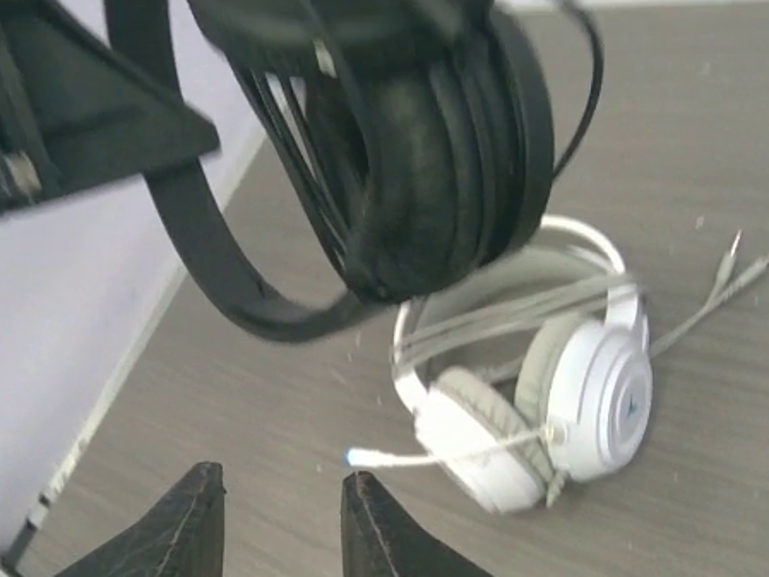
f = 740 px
Hey, is the black headset @ (411, 130) within 18cm of your fingertips right now? (Y/N)
Y.
